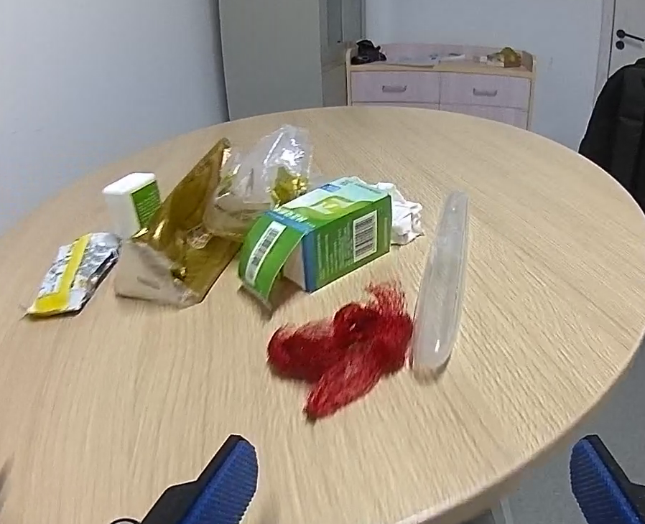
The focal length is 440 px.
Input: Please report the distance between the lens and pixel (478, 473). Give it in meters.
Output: Pixel (478, 473) lies at roughly 0.16 meters from the camera.
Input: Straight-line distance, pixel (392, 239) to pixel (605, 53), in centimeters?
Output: The Euclidean distance from pixel (392, 239) to pixel (605, 53) measures 227 centimeters.
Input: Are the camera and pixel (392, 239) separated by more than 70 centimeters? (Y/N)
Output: N
